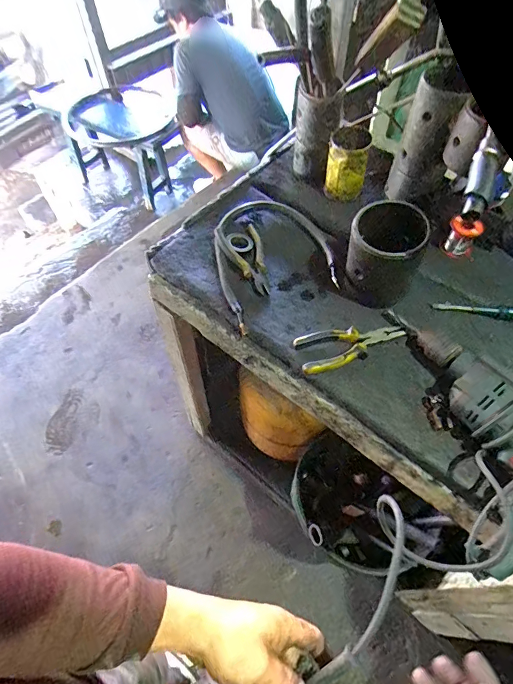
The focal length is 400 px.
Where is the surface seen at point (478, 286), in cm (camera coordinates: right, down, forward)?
(37.8, -9.5, 67.7)

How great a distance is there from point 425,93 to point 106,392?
1208mm

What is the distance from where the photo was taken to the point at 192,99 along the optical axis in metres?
1.719

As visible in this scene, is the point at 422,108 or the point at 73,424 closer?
the point at 422,108

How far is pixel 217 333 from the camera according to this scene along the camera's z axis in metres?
0.679

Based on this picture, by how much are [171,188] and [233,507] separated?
5.241ft

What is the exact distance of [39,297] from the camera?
5.653 ft

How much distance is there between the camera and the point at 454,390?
52.3 cm

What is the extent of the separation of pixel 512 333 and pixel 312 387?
1.039 ft

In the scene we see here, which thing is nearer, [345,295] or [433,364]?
[433,364]

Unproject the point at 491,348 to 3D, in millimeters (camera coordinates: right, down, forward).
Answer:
(352, 9, 598)

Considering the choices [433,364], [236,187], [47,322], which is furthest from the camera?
[47,322]

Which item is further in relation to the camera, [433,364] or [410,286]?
[410,286]

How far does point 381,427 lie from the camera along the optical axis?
561mm

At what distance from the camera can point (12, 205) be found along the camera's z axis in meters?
2.452

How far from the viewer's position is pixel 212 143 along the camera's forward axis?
1.880 m

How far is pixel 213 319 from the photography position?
67.3 cm

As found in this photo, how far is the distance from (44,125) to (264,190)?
2.213 m

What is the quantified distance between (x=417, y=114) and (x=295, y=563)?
108.1cm

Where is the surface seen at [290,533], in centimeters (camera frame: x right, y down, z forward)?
(9.6, 54.0, 112.4)

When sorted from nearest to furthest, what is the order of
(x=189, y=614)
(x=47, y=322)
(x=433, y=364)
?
1. (x=189, y=614)
2. (x=433, y=364)
3. (x=47, y=322)

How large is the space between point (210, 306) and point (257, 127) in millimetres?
1417

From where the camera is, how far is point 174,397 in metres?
1.361
